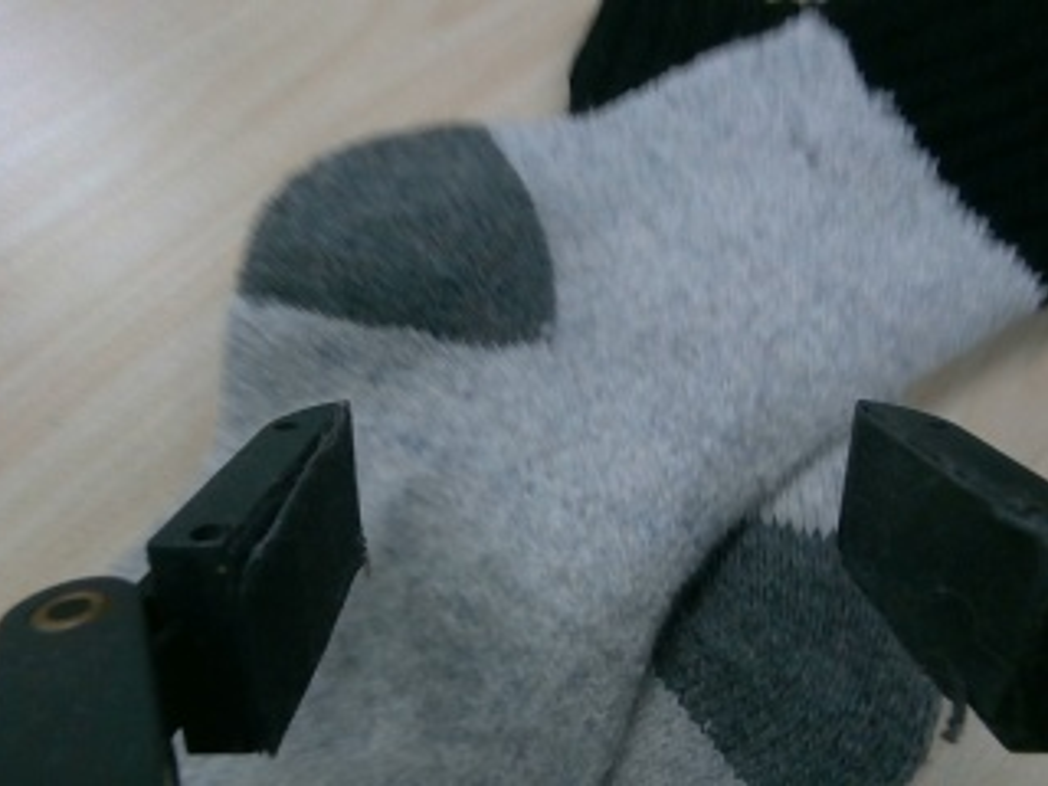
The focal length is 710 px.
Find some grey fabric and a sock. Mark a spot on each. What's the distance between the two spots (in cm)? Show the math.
Grey fabric: pixel (397, 237), depth ≈ 12.9 cm
Sock: pixel (604, 299), depth ≈ 13.6 cm
Difference in the image plane ≈ 3.9 cm
Depth difference = 13.6 - 12.9 = 0.7 cm
Distance = √(difference in the image plane² + depth difference²) = √(3.9² + 0.7²) = 4.0 cm
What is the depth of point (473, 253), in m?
0.131
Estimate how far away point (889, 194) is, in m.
0.152
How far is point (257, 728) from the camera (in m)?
0.068
